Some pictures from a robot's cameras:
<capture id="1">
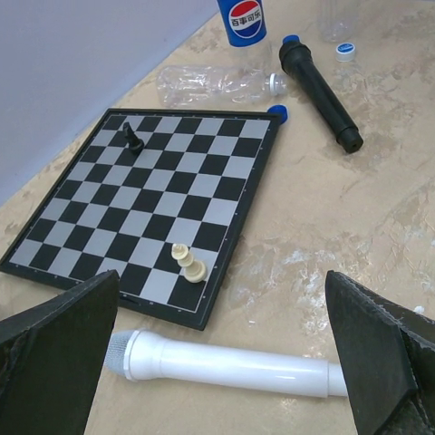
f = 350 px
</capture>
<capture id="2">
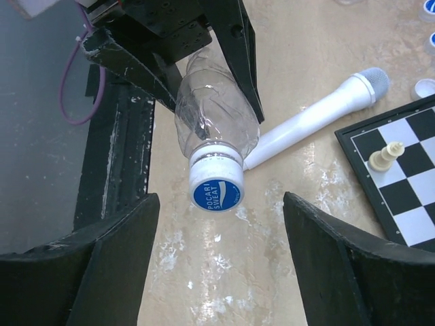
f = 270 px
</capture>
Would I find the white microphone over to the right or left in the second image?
Right
